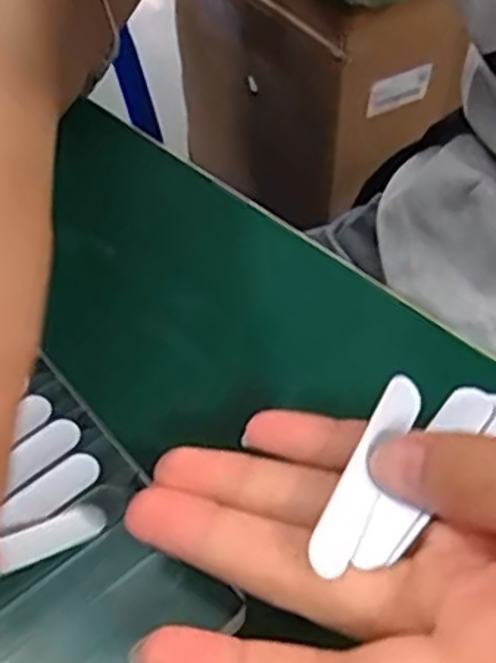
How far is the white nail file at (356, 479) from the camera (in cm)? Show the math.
Opposite edges: (410, 378), (319, 576)
Real size ≈ 4.8 cm
Size in pixels = √((410 − 319)² + (576 − 378)²) = 218 px
Focal length ≈ 840 px
Depth = focal length × real size ÷ size in pixels = 840 × 4.8 ÷ 218 = 18.5 cm
